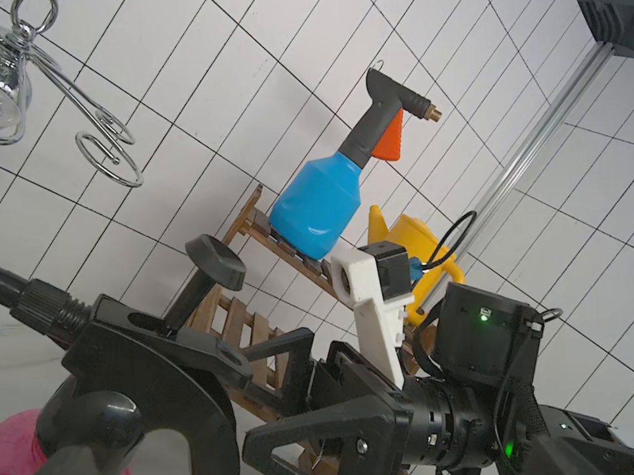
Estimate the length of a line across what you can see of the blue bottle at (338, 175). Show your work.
Physical size ≈ 23.8 cm
Edge pixels: (286, 241), (407, 89)
Size in pixels = sqrt((407 - 286)^2 + (241 - 89)^2) = 194 px
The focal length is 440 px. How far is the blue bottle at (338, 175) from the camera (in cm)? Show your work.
Distance = focal length * physical size / size in pixels = 440 * 23.8 / 194 = 54.0 cm
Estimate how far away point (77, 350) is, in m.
0.213
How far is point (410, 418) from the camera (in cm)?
23.5
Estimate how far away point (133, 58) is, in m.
0.556
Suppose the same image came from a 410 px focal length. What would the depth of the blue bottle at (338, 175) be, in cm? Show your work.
Distance = focal length * physical size / size in pixels = 410 * 23.8 / 194 = 50.3 cm
